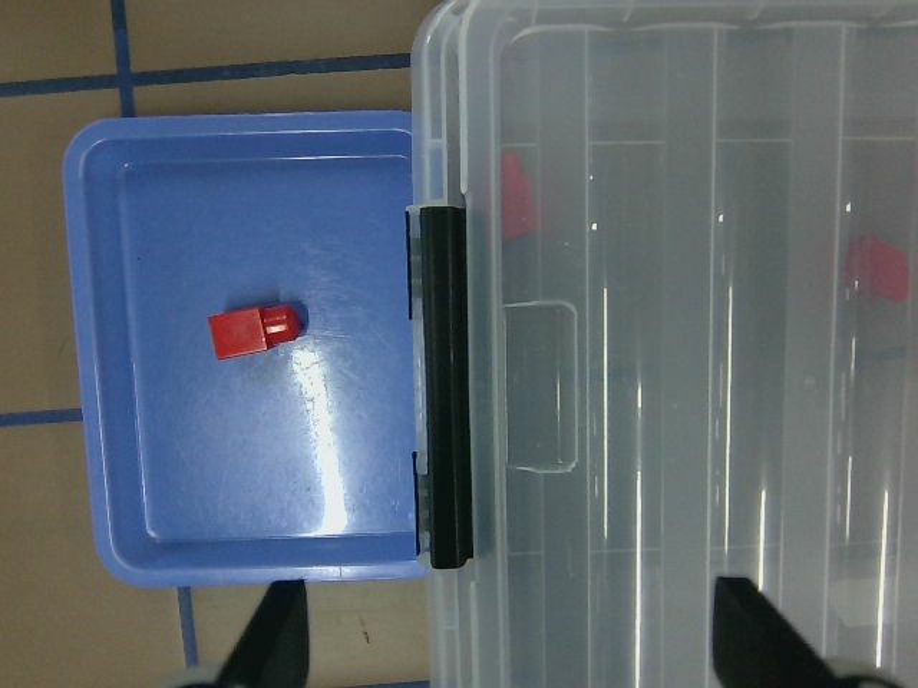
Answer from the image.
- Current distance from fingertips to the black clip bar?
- approx. 16.5 cm
